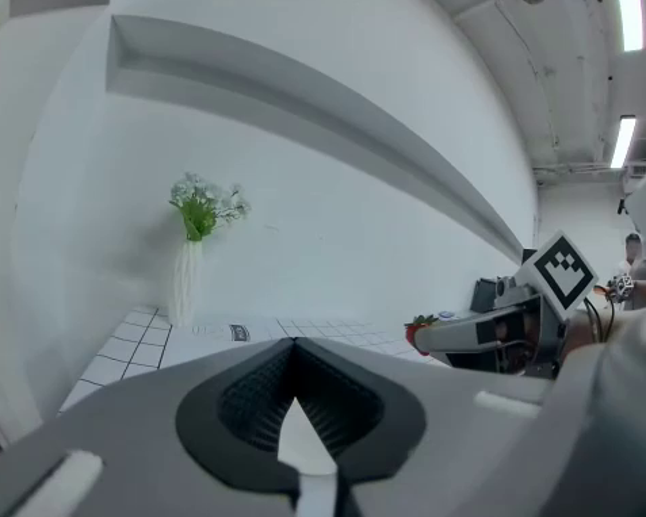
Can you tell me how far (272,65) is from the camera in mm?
402

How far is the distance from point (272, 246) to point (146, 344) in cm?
40.6

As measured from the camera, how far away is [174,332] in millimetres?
376

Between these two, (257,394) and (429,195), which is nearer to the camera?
(257,394)

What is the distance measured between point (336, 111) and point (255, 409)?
0.77 metres

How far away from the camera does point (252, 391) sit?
67 millimetres

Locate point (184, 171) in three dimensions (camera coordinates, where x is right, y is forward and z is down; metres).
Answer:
(-0.358, 0.433, -0.227)

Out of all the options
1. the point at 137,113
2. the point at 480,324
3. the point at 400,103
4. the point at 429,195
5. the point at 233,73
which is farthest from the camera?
the point at 429,195

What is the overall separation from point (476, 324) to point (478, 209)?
1.49m

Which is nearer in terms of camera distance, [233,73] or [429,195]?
[233,73]

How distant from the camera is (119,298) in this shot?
388mm

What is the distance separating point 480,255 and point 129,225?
6.625ft

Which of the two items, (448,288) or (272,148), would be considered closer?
(272,148)

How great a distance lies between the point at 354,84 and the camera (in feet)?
1.57

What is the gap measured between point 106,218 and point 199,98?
1.373 ft

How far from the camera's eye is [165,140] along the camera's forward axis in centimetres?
39.0

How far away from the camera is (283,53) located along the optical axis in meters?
0.36

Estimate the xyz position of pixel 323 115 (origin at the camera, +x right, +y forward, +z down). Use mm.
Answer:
(11, 607, -487)

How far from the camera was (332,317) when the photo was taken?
750 mm

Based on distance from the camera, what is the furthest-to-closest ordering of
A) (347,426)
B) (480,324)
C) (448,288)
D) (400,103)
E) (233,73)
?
(448,288) > (400,103) > (233,73) > (480,324) > (347,426)

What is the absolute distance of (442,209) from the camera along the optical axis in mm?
1040

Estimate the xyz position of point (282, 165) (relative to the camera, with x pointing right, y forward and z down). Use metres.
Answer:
(-0.119, 0.568, -0.280)

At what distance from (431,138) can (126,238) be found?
1.06 metres
